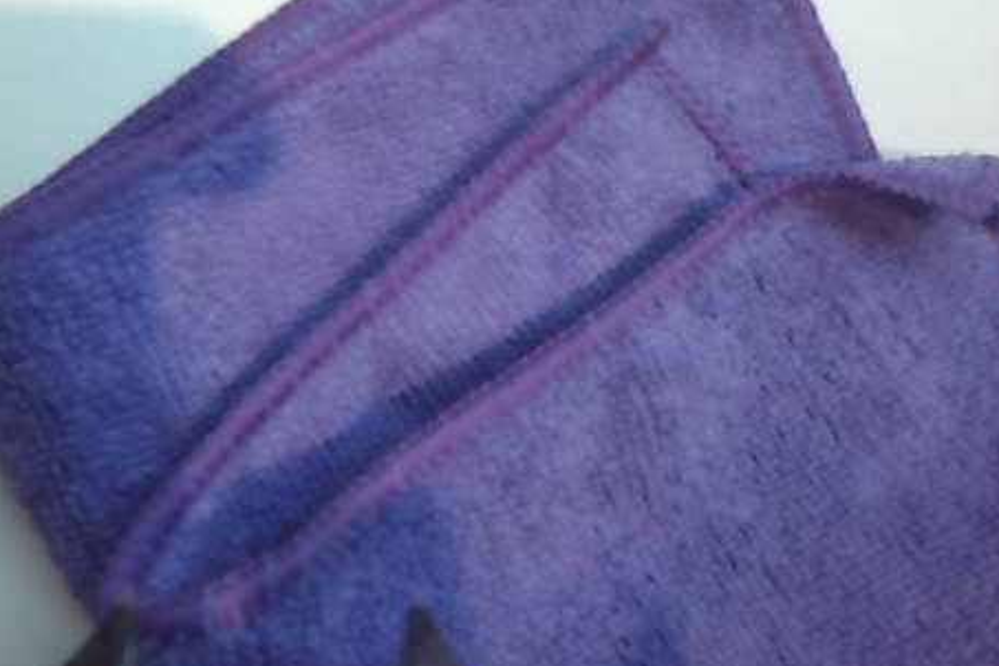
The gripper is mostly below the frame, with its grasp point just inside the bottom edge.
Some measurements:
the purple microfiber cloth at (735, 528) lateral offset from jaws ... Right: 2.6 inches
forward end effector travel left to the purple microfiber cloth at (735, 528) ... 2.0 inches
